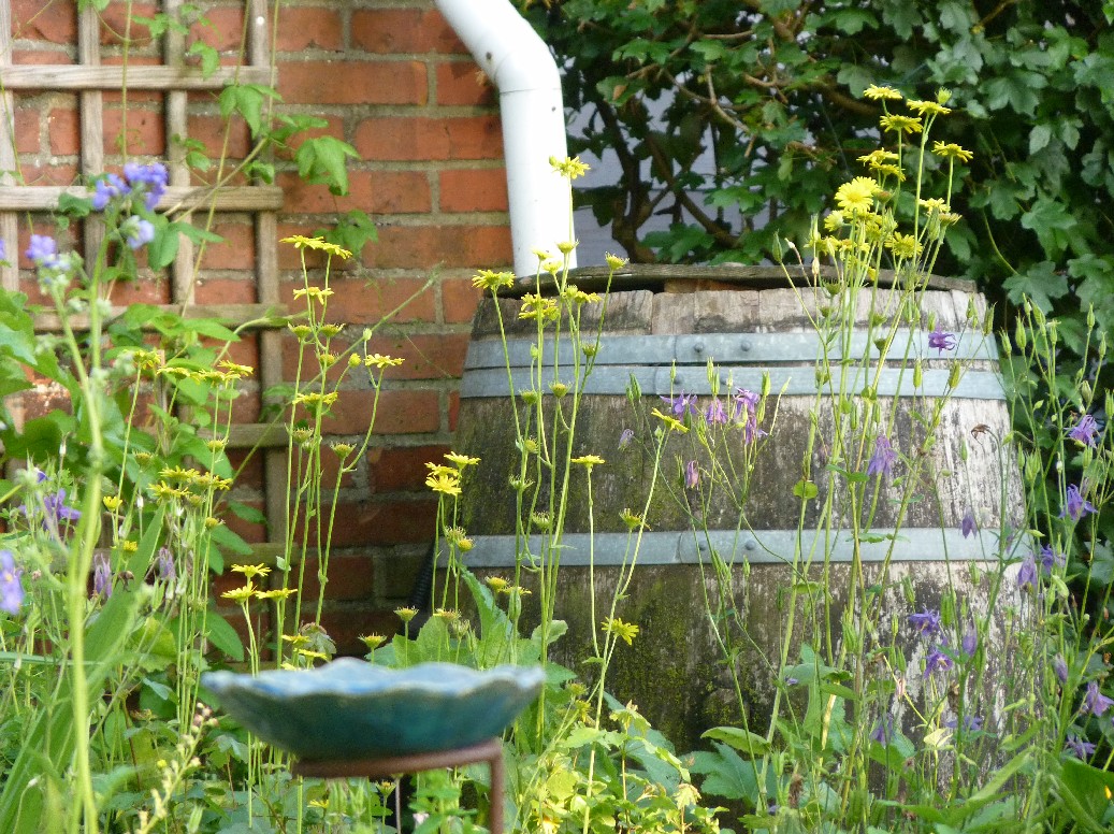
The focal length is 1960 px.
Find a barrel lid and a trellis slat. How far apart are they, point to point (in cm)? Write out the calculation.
Barrel lid: pixel (696, 276), depth ≈ 227.6 cm
Trellis slat: pixel (188, 311), depth ≈ 282.9 cm
Difference in the image plane ≈ 69.5 cm
Depth difference = 282.9 - 227.6 = 55.3 cm
Total distance = sqrt(difference in the image plane^2 + depth difference^2) = sqrt(69.5^2 + 55.3^2) = 88.8 cm
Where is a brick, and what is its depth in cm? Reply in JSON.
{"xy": [362, 192], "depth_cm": 290.6}
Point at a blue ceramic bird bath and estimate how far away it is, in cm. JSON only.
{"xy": [375, 708], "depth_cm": 141.4}
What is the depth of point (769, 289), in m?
2.273
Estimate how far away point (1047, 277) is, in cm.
284.8
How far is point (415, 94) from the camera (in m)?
2.918
